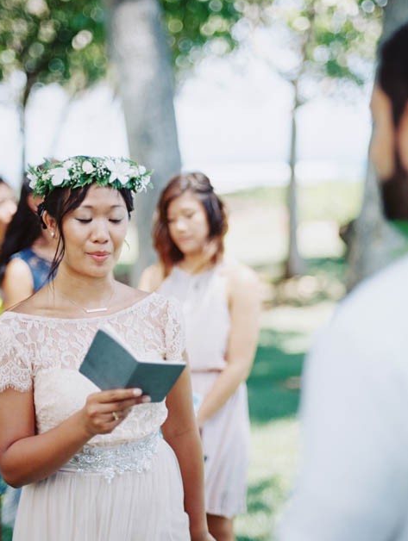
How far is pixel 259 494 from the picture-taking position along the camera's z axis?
5.49m

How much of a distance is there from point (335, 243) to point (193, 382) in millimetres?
19778

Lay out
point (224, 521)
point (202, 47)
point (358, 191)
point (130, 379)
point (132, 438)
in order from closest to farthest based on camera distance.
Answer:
point (130, 379), point (132, 438), point (224, 521), point (202, 47), point (358, 191)

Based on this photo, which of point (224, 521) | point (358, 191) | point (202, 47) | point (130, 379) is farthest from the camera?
point (358, 191)

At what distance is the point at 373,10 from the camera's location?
42.1ft

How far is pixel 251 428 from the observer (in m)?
7.25

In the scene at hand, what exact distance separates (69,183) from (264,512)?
3.52 m

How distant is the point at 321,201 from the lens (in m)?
28.5

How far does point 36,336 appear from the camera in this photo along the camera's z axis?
2.31 meters

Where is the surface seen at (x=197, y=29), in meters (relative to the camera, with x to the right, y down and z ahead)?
(-0.10, -4.01, 11.62)

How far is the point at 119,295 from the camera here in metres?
2.56

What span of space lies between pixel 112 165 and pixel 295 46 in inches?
518

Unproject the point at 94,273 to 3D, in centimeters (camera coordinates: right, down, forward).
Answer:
(-38, 1, 245)

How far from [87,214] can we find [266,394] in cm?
652

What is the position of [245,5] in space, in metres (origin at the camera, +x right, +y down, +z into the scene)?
(0.84, -5.36, 14.12)

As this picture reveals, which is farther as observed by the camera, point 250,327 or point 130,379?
point 250,327

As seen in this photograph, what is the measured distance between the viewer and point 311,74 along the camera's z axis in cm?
1532

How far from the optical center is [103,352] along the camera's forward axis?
6.04ft

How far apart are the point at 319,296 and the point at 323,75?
491 cm

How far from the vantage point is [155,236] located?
12.9ft

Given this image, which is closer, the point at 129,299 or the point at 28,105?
the point at 129,299

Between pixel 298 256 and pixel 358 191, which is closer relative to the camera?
pixel 298 256

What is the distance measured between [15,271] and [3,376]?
4.74 feet
